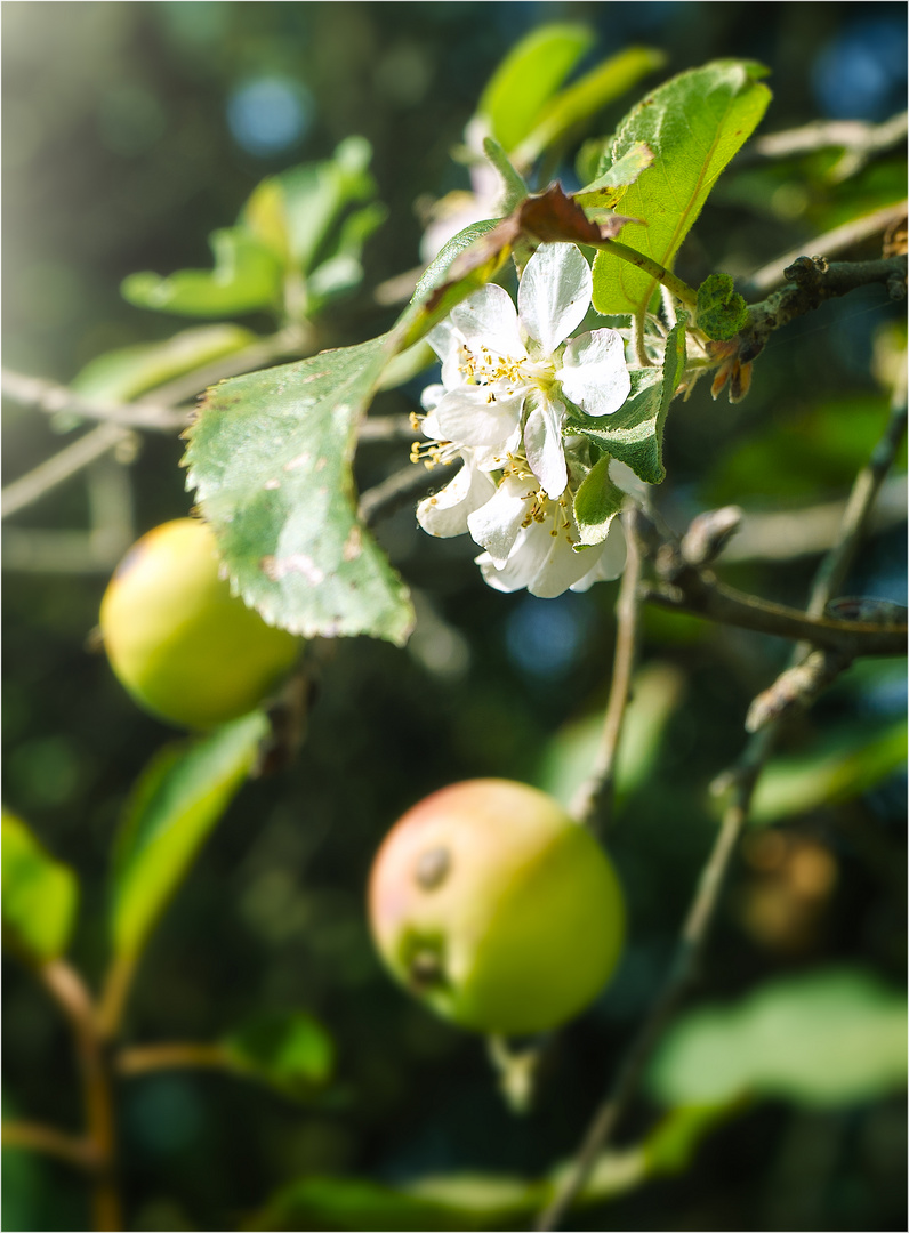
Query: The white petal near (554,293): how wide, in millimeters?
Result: 11 millimeters
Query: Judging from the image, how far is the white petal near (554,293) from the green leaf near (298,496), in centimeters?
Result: 5.5 centimeters
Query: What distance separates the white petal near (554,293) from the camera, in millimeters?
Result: 213 millimeters
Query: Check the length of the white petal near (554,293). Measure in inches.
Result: 0.7 inches
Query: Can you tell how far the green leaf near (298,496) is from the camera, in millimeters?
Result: 190 millimeters
